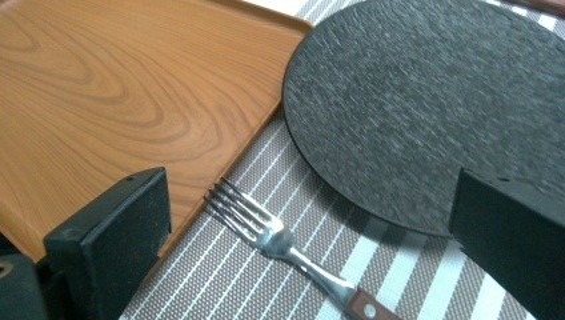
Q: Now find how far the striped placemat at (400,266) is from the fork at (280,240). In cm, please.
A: 7.2 cm
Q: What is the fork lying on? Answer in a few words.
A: A striped mat
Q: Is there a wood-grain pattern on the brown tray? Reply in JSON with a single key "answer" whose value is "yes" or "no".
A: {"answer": "yes"}
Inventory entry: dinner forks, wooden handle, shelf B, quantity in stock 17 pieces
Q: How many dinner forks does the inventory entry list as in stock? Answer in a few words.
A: 17 pieces
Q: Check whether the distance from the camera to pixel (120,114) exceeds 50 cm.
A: no
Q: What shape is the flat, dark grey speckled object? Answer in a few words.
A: Round
